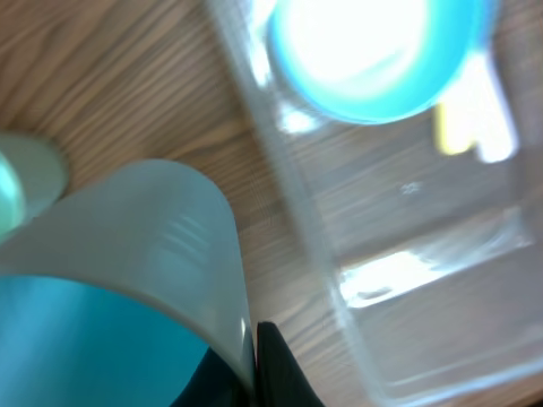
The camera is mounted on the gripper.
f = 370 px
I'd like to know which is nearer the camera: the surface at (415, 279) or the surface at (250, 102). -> surface at (250, 102)
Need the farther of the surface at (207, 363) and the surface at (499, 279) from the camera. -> surface at (499, 279)
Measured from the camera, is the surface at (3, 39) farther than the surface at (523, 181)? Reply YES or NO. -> NO
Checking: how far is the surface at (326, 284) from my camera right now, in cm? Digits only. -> 31.6
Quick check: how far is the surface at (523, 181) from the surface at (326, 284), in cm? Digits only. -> 17.8
